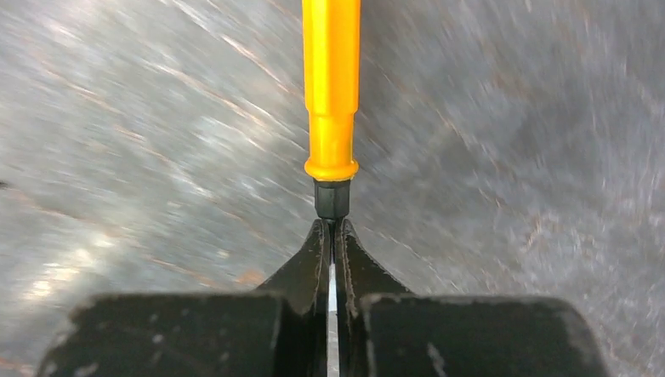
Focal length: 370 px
The z-distance from the camera to the spot at pixel <584, 368> is 3.0 centimetres.
The z-distance from the camera to the spot at pixel <216, 116> is 15.2 centimetres.
The z-distance from the camera to the spot at pixel <331, 1> is 10.5 centimetres.
The z-distance from the camera to the spot at pixel <353, 4> is 10.7 centimetres.
The z-distance from the camera to the spot at pixel <299, 130> is 15.4 centimetres.
